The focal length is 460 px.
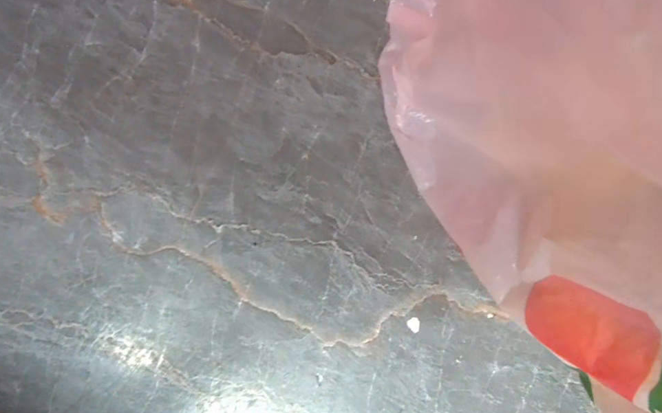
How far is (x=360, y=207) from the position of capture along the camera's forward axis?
0.720ft

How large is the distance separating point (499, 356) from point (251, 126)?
155 mm

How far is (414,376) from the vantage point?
21.7cm

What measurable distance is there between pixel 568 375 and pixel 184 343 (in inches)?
7.13

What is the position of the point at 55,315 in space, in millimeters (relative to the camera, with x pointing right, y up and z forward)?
(-109, -42, 219)

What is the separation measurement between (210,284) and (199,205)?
3.2cm

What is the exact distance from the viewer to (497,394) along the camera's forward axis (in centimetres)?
21.6

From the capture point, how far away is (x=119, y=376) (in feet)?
0.716

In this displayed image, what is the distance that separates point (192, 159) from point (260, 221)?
3.8cm

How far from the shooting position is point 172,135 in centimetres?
22.1

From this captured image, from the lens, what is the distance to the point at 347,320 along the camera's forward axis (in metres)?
0.218

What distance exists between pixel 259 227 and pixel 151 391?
0.254 ft

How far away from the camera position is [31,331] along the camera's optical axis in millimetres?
219

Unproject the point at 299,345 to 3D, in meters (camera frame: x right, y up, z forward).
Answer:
(-0.012, -0.059, 0.218)

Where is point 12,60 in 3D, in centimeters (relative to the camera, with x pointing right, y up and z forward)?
(-12.7, 5.7, 22.2)

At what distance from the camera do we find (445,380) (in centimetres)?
21.7

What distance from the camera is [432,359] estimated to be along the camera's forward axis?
217mm
